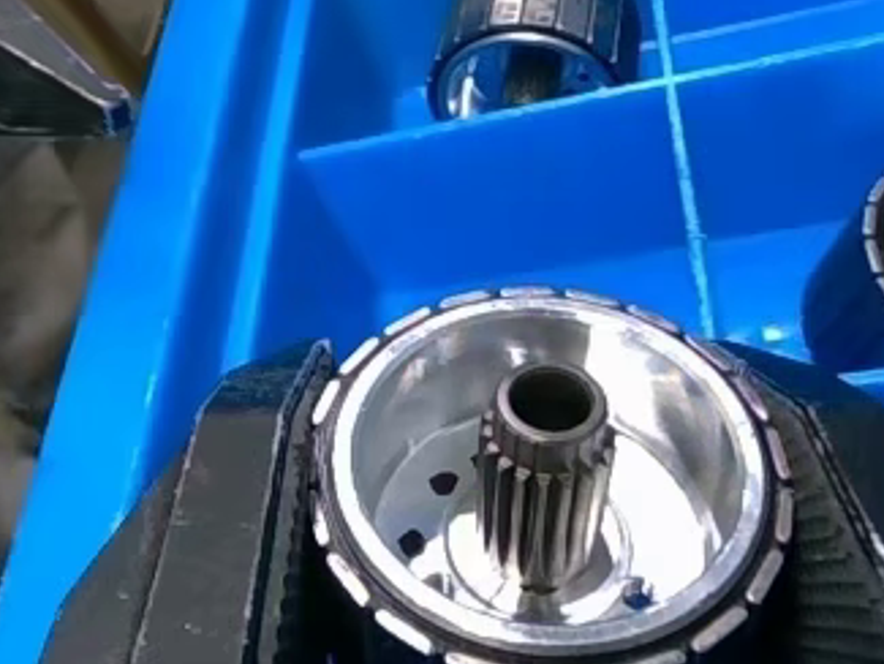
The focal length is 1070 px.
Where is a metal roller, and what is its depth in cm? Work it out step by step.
Pixel: (539, 548)
Edge pixels: (319, 546), (784, 546)
Apparent size = 784 - 319 = 465 px
Real size ≈ 3.2 cm
Distance = focal length * real size / apparent size = 1070 * 3.2 / 465 = 7.4 cm
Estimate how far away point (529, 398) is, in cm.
7.7
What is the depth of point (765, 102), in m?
0.142
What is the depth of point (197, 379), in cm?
12.4
